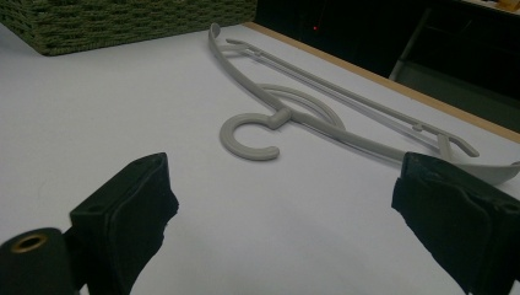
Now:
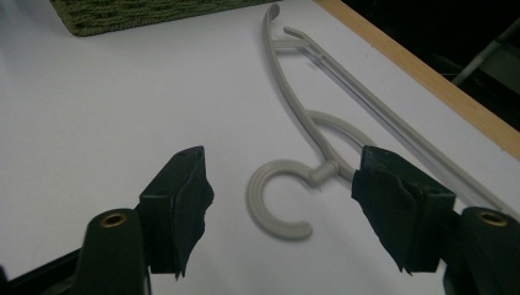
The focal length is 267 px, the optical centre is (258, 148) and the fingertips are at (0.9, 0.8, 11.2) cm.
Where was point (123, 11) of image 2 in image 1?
[88, 33]
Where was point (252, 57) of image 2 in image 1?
[204, 59]
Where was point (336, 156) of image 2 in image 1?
[287, 107]
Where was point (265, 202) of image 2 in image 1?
[236, 139]
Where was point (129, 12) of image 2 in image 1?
[93, 34]
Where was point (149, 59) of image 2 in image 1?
[116, 66]
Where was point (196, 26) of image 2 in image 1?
[153, 45]
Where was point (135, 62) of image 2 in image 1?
[104, 68]
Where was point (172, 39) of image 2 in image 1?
[134, 53]
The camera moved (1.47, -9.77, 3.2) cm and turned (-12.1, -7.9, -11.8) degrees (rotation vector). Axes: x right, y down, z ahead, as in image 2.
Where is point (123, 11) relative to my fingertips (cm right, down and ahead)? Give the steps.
Same point in image 1: (88, 33)
Lens distortion: small
Corrected for the turn = (88, 33) rotated by (12.1, 7.9, 11.8) degrees = (151, -62)
Parallax in y = -62 − 11 = -73 px
Pixels from centre = -62 − 148 = -210 px
Depth = (focal length × move down − pixels from centre × move ahead) / parallax = (267 × (-9.77) − (-210) × 3.2) / (-73) = (-2608.59 − (-672)) / (-73) = -1936.59 / (-73) = 26.5 cm
Right of the camera ≈ -13.6 cm
Down from the camera ≈ -13.6 cm
From the fingertips = (right, down, depth) − fingertips = (-13.6, -13.6, 26.5) − (0.9, 0.8, 11.2) = (-14.5, -14.4, 15.3) cm
Between the fingers? no
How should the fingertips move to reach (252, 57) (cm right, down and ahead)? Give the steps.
Same point in image 1: (204, 59)
Lens distortion: small
Corrected for the turn = (204, 59) rotated by (12.1, 7.9, 11.8) degrees = (265, -14)
Parallax in y = -14 − 57 = -71 px
Pixels from centre = -14 − 148 = -162 px
Depth = (focal length × move down − pixels from centre × move ahead) / parallax = (267 × (-9.77) − (-162) × 3.2) / (-71) = (-2608.59 − (-518.4)) / (-71) = -2090.19 / (-71) = 29.4 cm
Right of the camera ≈ -0.8 cm
Down from the camera ≈ -10.1 cm
From the fingertips = (right, down, depth) − fingertips = (-0.8, -10.1, 29.4) − (0.9, 0.8, 11.2) = (-1.7, -10.9, 18.2) cm
Between the fingers? no
